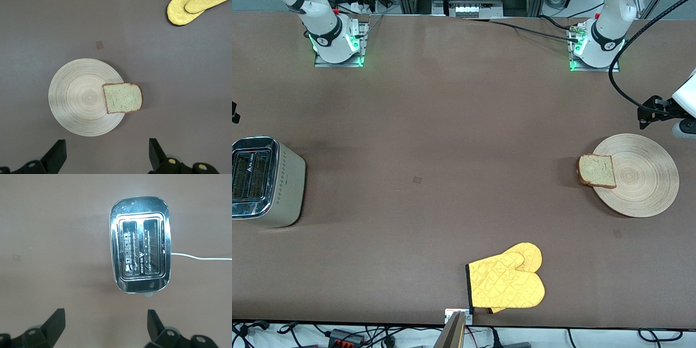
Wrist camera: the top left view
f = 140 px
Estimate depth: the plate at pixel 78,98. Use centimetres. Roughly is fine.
56 cm.
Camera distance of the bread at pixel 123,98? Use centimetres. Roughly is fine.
50 cm.
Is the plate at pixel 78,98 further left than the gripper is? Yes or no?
Yes.
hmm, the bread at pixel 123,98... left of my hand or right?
Right.
